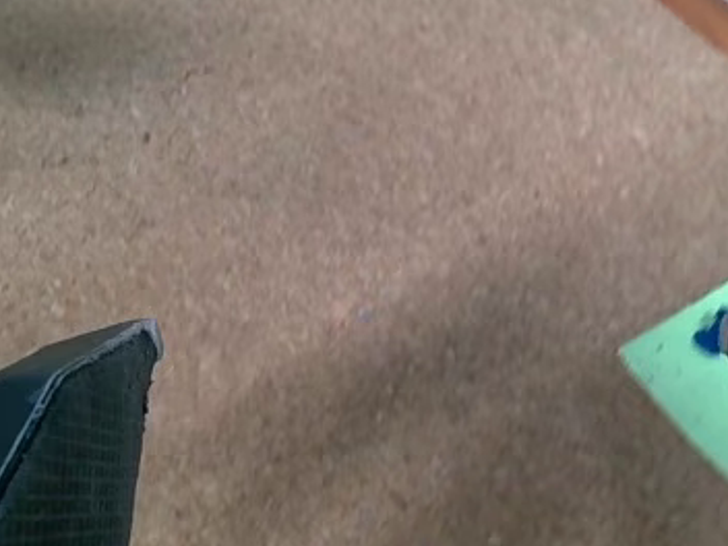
The distance between the lens and the spot at pixel [458, 294] is 20.8 centimetres.
In terms of distance to the camera, between the spot at pixel [249, 69] and the spot at pixel [393, 375] the larger belongs to the spot at pixel [249, 69].
Of the two, the spot at pixel [216, 360] and the spot at pixel [607, 540], the farther is the spot at pixel [216, 360].
Relative to the camera, the spot at pixel [507, 453] sits at a depth of 18.2 centimetres.
The camera sees the spot at pixel [263, 305] at a depth of 21.0 centimetres.
The estimated distance from the spot at pixel [263, 305] to the spot at pixel [216, 360] is 1.9 centimetres.
The distance of the spot at pixel [249, 69] from the spot at pixel [458, 294] is about 10.8 centimetres.
